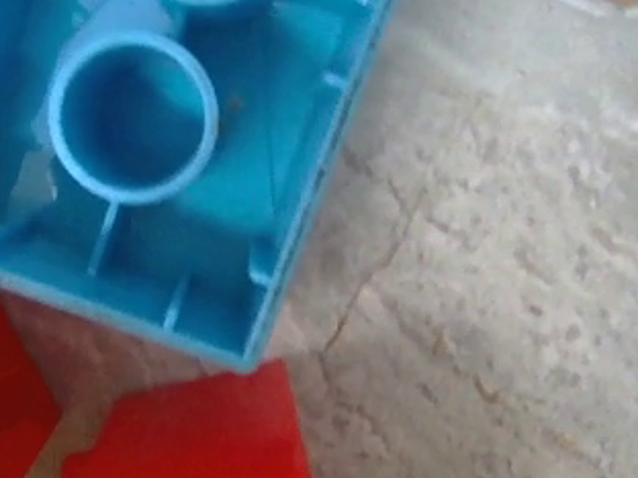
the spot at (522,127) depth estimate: 8.7 centimeters
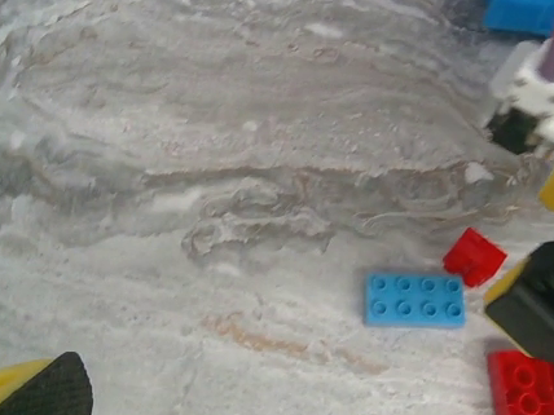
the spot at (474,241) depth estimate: 32.8 centimeters
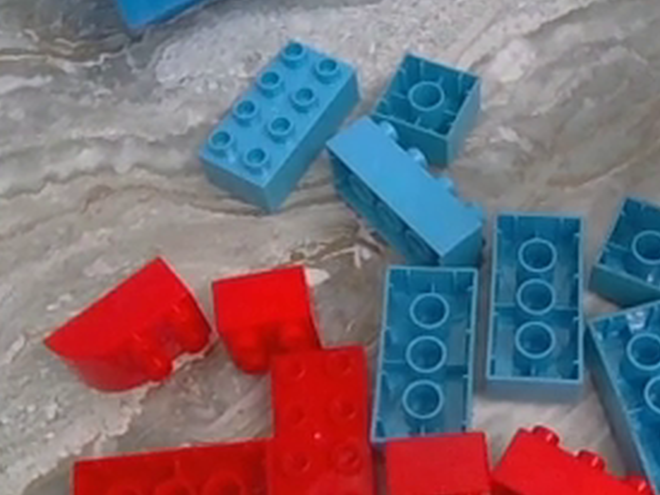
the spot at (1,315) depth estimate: 36.5 centimeters
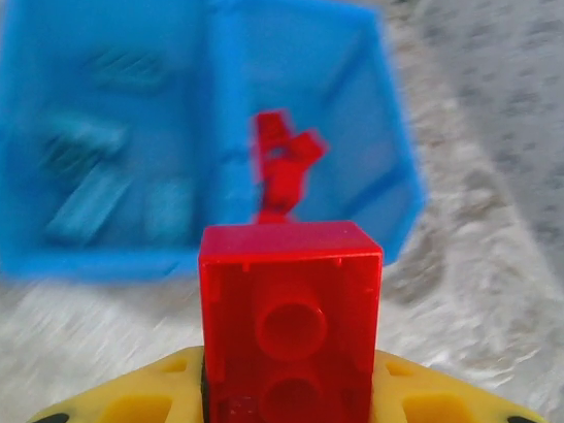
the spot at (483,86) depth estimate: 60.0 centimeters
